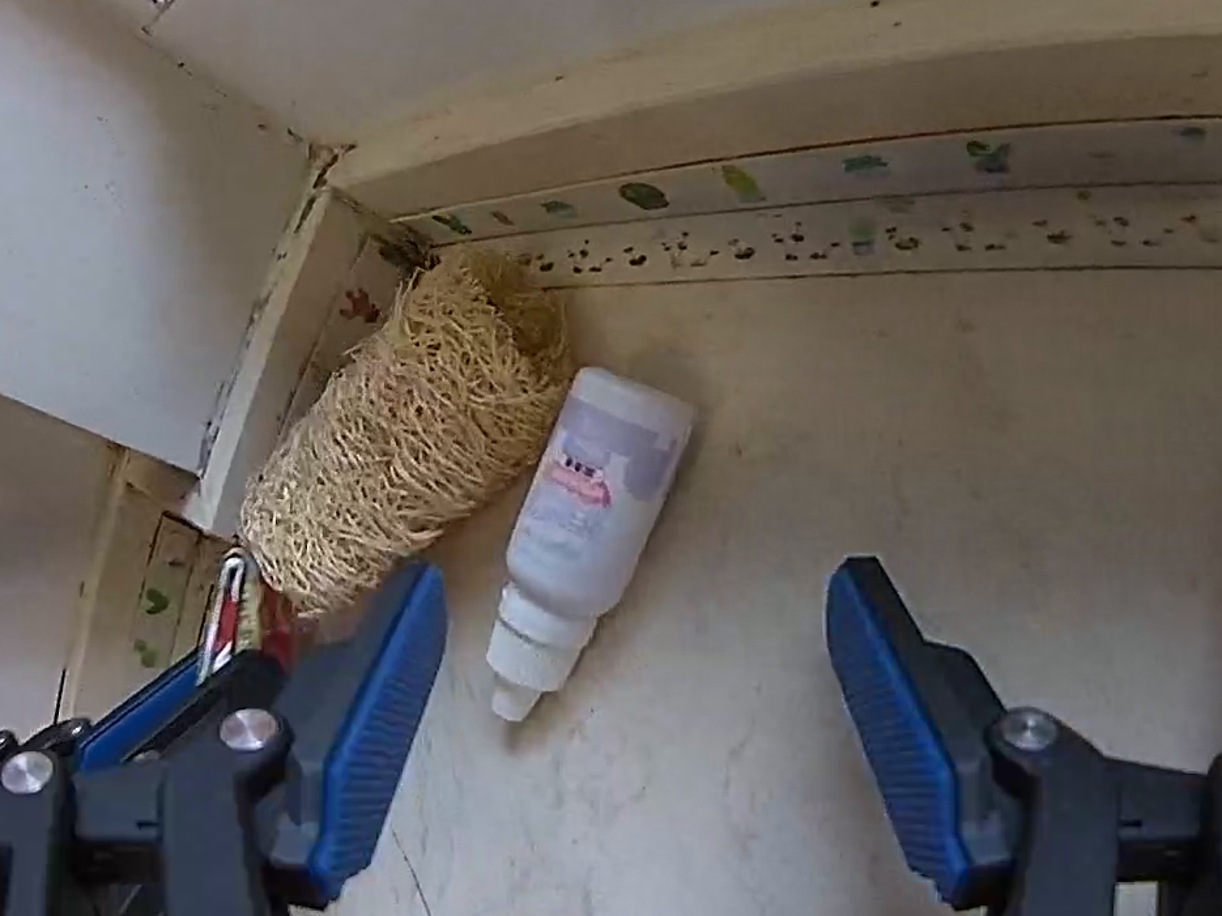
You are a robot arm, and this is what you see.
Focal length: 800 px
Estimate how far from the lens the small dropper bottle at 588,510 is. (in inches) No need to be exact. 6 inches
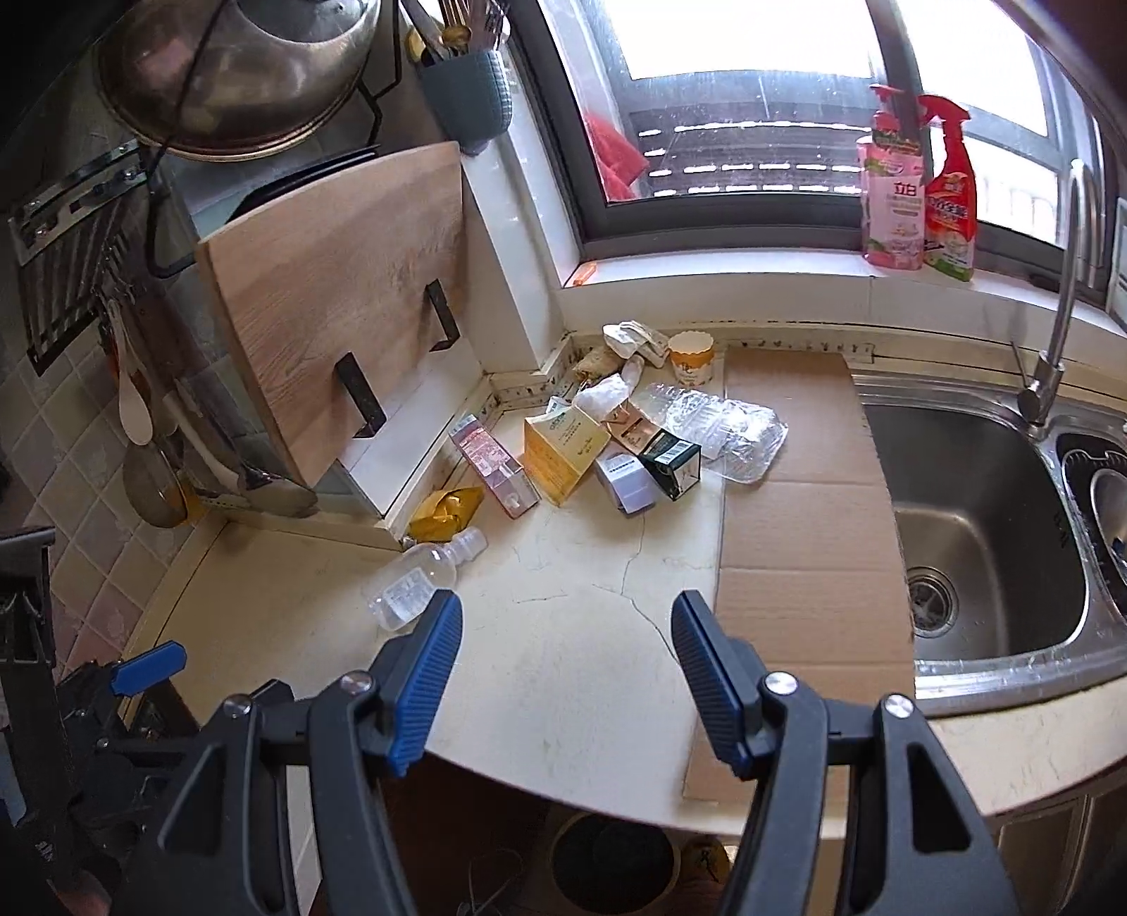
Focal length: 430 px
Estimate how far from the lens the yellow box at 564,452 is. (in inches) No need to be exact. 17 inches
